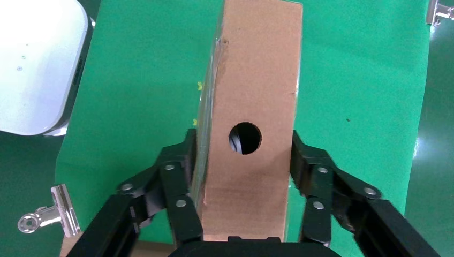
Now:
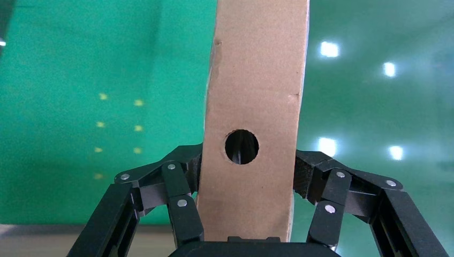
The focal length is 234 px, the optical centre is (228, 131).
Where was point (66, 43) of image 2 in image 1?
[152, 15]
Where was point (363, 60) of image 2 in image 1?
out of view
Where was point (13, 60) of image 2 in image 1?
[95, 38]
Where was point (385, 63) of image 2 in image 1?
out of view
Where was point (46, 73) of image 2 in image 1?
[129, 53]
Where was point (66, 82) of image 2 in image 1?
[151, 65]
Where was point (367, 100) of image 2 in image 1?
out of view
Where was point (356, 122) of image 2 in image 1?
out of view
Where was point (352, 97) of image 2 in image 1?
out of view
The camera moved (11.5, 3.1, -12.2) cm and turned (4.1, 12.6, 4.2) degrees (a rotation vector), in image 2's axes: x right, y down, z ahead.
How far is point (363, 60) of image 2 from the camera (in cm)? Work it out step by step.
In image 1: out of view, so can't triangulate
Depth by eye ≈ 71.9 cm
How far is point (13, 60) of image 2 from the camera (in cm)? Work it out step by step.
In image 1: (95, 38)
Lens distortion: small
With the camera's turn undone = (95, 38) rotated by (-4.1, -12.6, -4.2) degrees = (14, 56)
Disparity in y = 56 - 60 = -4 px, too small to triangulate
Depth by eye ≈ 42.4 cm
